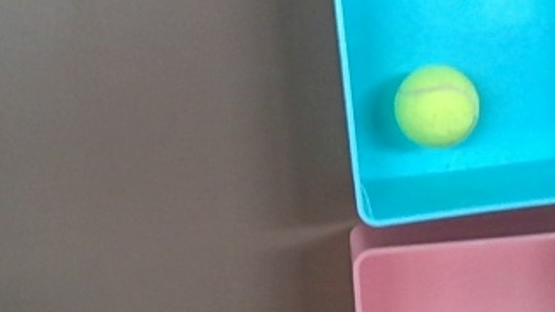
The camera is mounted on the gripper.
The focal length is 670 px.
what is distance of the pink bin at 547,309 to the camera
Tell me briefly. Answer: I'd say 23.6 inches.
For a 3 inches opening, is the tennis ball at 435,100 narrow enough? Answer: Yep
